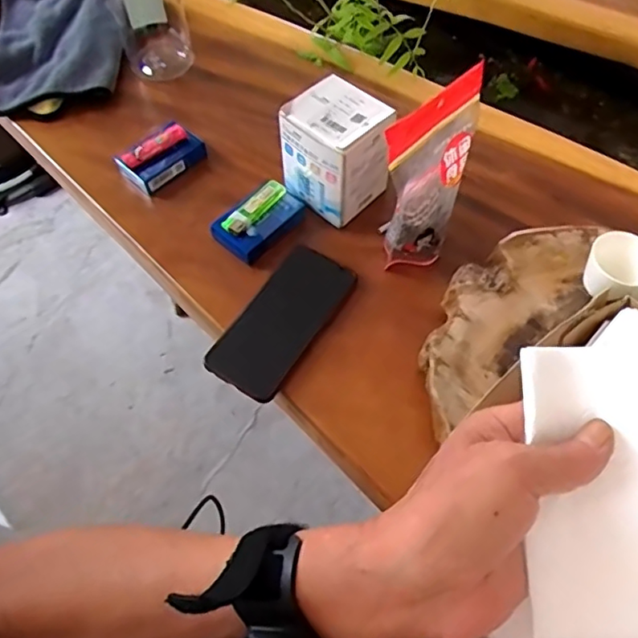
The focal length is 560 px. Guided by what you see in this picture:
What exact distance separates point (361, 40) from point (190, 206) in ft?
1.093

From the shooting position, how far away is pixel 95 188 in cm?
66.9

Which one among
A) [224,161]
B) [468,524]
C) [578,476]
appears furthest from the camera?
[224,161]

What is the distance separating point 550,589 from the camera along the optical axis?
0.927 ft

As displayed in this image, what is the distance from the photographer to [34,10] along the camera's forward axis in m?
0.761

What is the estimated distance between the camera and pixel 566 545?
11.18 inches

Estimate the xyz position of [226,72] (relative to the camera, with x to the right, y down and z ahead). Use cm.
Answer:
(-12.7, -34.2, 76.5)

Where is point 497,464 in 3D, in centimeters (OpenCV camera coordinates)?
(8.1, 6.5, 25.8)

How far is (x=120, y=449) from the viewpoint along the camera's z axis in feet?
4.058

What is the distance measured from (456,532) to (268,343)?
309mm

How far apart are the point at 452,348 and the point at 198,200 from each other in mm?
352

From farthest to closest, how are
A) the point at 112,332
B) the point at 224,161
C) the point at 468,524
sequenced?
1. the point at 112,332
2. the point at 224,161
3. the point at 468,524

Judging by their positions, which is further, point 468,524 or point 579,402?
point 579,402

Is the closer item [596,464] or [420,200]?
[596,464]

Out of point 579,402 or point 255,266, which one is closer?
point 579,402

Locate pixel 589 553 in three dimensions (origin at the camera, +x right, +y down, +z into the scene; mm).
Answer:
(132, 114, 282)

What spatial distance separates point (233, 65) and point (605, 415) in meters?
0.671

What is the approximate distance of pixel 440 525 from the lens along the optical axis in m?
0.250

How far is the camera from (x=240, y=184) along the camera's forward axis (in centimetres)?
69.5

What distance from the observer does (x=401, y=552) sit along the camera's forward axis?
9.96 inches

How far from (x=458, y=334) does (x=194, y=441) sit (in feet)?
2.976

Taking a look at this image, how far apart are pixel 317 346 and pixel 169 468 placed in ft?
2.706

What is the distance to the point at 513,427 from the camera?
0.293 m
